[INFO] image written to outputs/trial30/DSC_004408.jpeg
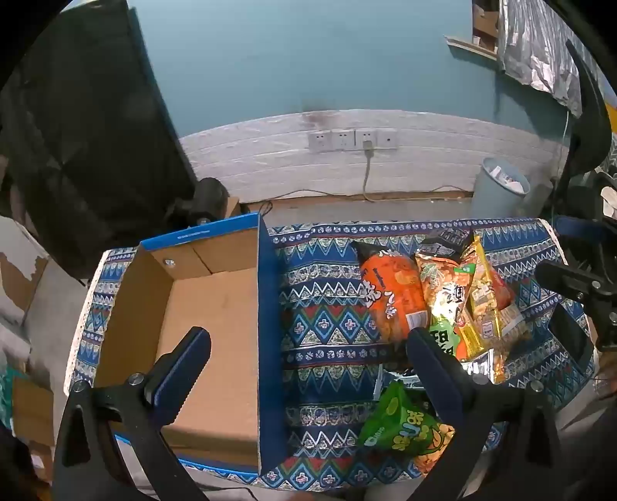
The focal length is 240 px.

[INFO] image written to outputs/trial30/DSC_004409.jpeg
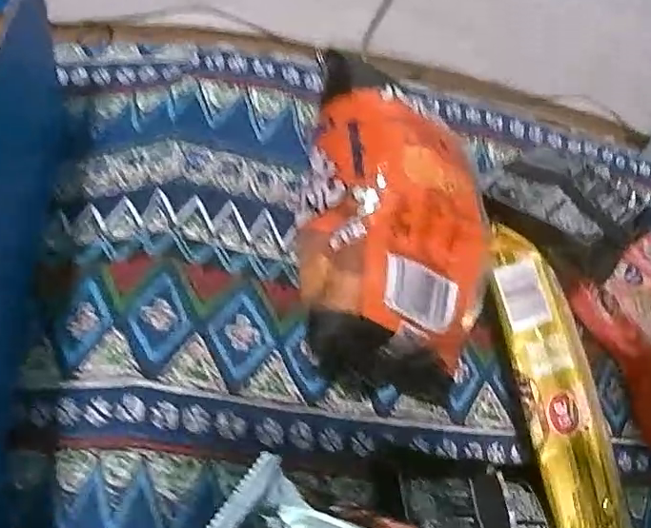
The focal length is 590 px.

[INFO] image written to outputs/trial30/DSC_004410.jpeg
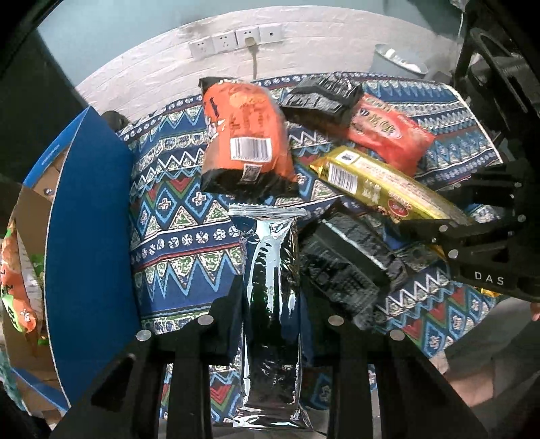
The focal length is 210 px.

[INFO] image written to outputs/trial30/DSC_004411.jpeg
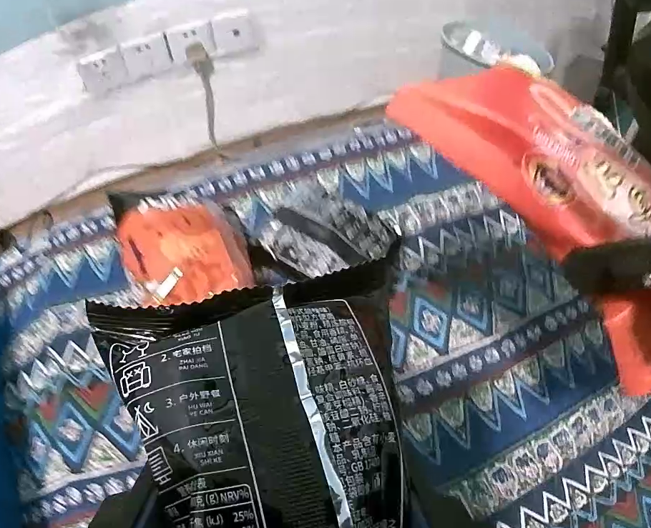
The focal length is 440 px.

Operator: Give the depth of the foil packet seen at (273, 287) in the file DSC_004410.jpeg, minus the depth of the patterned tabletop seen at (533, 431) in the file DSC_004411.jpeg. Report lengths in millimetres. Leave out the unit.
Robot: -147
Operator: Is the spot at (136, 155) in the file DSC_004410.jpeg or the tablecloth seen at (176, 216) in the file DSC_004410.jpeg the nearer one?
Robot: tablecloth seen at (176, 216) in the file DSC_004410.jpeg
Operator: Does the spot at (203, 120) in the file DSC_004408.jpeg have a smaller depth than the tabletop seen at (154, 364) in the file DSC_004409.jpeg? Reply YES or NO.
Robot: NO
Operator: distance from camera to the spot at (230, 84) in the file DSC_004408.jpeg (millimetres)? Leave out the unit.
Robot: 600
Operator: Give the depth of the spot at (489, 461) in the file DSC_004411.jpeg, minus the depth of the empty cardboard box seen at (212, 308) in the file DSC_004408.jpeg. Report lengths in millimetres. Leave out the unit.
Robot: -125
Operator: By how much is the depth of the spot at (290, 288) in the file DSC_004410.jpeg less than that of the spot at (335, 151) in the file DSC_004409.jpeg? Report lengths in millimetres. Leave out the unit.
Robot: 156
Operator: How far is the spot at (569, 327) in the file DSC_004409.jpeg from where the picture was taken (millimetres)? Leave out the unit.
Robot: 259
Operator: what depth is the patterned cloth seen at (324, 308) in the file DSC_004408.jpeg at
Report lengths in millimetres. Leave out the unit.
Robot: 317
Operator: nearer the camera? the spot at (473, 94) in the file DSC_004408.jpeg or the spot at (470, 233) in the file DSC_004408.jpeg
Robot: spot at (470, 233) in the file DSC_004408.jpeg
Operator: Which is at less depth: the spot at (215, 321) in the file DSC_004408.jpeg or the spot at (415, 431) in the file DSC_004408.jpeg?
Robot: spot at (415, 431) in the file DSC_004408.jpeg
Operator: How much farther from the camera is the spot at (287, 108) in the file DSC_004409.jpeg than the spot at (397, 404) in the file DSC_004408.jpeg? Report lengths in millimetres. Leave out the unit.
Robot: 117
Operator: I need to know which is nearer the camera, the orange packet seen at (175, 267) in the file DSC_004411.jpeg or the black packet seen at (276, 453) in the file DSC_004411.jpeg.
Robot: black packet
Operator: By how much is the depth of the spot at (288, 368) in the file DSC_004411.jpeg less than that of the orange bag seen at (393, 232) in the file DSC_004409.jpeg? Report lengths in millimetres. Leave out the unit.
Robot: 129
